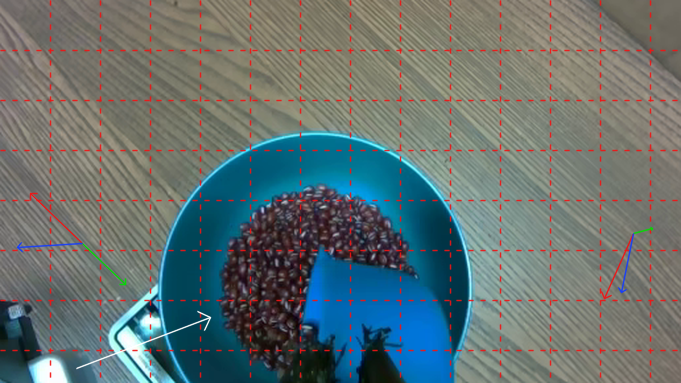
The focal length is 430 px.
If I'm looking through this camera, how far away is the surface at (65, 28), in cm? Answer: Around 36.8 cm
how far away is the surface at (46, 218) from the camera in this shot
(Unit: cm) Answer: Around 33.8 cm
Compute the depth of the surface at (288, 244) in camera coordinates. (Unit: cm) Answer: Around 28.2 cm
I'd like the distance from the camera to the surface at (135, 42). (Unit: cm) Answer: Around 36.5 cm
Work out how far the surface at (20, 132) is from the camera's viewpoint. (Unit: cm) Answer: Around 35.1 cm
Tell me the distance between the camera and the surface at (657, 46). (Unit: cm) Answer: Around 35.9 cm
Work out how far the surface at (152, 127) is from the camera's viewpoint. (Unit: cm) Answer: Around 35.2 cm
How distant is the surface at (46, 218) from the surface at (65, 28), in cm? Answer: Around 16.1 cm
